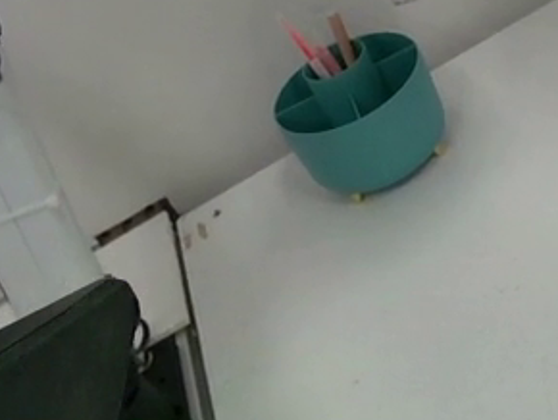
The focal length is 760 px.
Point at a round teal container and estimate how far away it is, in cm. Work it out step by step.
Location: (362, 128)
Edges: (296, 153), (432, 82)
Size in pixels = √((432 − 296)² + (153 − 82)²) = 153 px
Real size ≈ 13.8 cm
Distance from the camera = focal length × real size / size in pixels = 760 × 13.8 / 153 = 68.5 cm
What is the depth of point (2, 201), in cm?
42.1
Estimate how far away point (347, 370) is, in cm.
58.0
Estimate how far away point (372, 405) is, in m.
0.55
